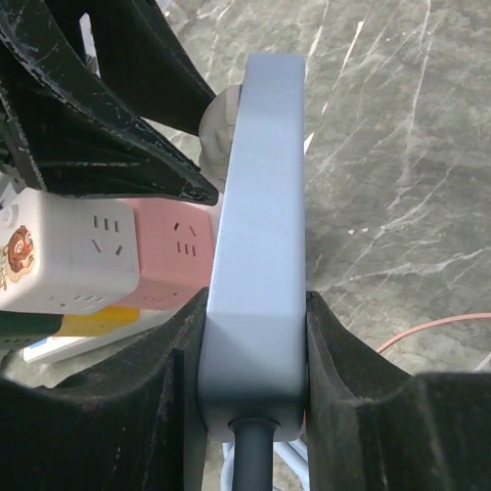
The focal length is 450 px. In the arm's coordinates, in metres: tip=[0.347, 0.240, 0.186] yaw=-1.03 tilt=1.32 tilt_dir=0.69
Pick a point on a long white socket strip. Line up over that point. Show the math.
Long white socket strip: pixel (252, 381)
Going straight down, the gripper lands at: (260, 299)
Gap right in the picture: about 0.017 m
Gap up in the picture: about -0.029 m
Picture right, in the arm's axes = (cos(yaw), sin(yaw)) = (cos(-1.03), sin(-1.03)) = (0.515, -0.857)
Picture up, in the arm's axes = (-sin(yaw), cos(yaw)) = (0.857, 0.515)
Move = gap right * picture right + gap up * picture up = 0.017 * (0.515, -0.857) + (-0.029) * (0.857, 0.515) = (-0.016, -0.030) m
Goal = tip + move = (0.347, 0.240) + (-0.016, -0.030) = (0.331, 0.210) m
Length of the move = sqrt((-0.016)^2 + (-0.030)^2) = 0.034 m
Already lined up (within 0.02 m)? 0.034 >= 0.02, so no
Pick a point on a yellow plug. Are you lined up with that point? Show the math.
Yellow plug: pixel (86, 326)
Going straight down, the gripper lands at: (260, 299)
Gap right in the picture: about -0.208 m
Gap up in the picture: about 0.030 m, ignoring height (the point only appears below the landing spot because of the viewpoint)
Picture right, in the arm's axes = (cos(yaw), sin(yaw)) = (cos(-1.03), sin(-1.03)) = (0.515, -0.857)
Picture up, in the arm's axes = (-sin(yaw), cos(yaw)) = (0.857, 0.515)
Move = gap right * picture right + gap up * picture up = -0.208 * (0.515, -0.857) + 0.030 * (0.857, 0.515) = (-0.081, 0.194) m
Goal = tip + move = (0.347, 0.240) + (-0.081, 0.194) = (0.266, 0.434) m
Length of the move = sqrt((-0.081)^2 + 0.194^2) = 0.210 m
Lined up (within 0.02 m)? 0.210 >= 0.02, so no
